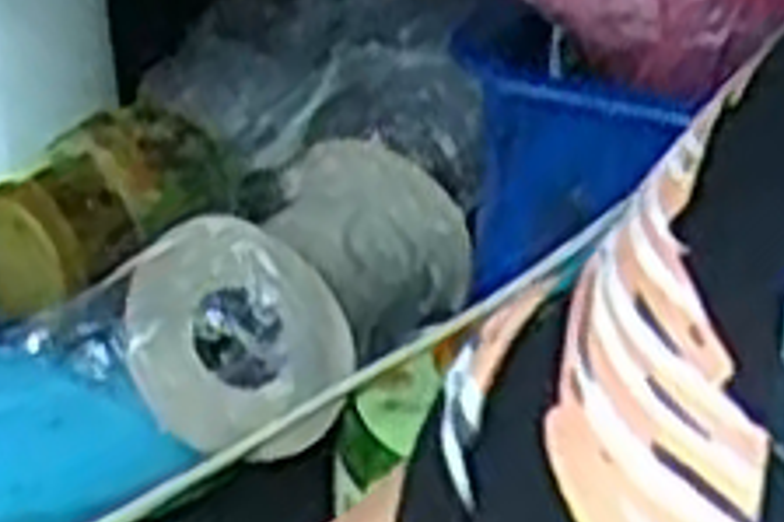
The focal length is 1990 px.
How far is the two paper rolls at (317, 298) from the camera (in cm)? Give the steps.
Opposite edges: (146, 409), (438, 182)
Real size ≈ 13.4 cm
Size in the image = √((438 - 146)² + (409 - 182)²) = 370 px
Depth = focal length × real size / size in the image = 1990 × 13.4 / 370 = 72.1 cm
